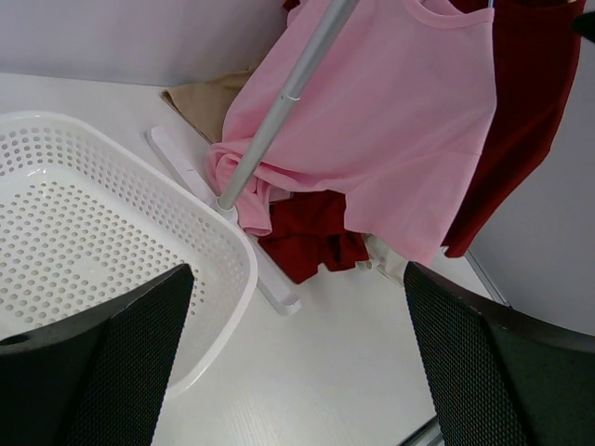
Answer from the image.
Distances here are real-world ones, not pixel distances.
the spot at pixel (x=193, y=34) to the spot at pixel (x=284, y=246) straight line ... 41 centimeters
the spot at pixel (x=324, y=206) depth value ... 62 centimeters
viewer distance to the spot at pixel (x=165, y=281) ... 12 centimeters
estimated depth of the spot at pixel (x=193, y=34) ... 64 centimeters
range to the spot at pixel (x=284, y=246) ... 58 centimeters
